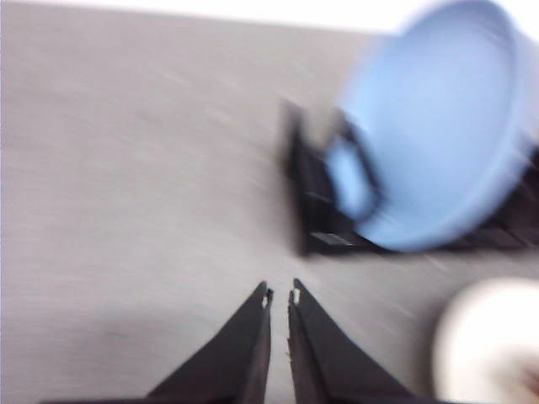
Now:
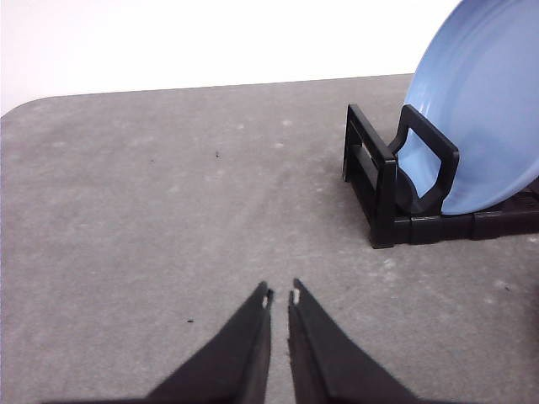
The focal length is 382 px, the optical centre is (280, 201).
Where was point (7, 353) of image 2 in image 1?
out of view
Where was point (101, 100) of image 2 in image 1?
[16, 14]
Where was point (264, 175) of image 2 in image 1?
[202, 155]
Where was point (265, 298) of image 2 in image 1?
on the gripper
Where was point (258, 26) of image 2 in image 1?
out of view
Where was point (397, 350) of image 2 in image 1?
hidden
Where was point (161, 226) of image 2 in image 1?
[93, 214]
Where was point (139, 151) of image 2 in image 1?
[64, 102]
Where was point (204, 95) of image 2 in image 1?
[139, 23]
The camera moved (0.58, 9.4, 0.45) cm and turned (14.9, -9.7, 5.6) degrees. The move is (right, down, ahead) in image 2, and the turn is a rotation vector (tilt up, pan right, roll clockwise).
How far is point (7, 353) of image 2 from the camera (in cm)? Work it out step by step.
Match in image 1: out of view, so can't triangulate
Depth ≈ 24.1 cm
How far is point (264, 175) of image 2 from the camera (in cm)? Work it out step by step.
Match in image 1: (202, 155)
Lens distortion: small
With the camera's turn undone = (202, 155) rotated by (-14.9, 9.7, -5.6) degrees = (269, 260)
Shift in y = 260 - 175 = 85 px
Pixels from centre = 260 - 201 = 59 px
Depth = (focal length × move down - pixels from centre × move ahead) / shift = (382 × 9.4 - 59 × 0.45) / 85 = (3590.8 - 26.55) / 85 = 3564.25 / 85 = 41.9 cm
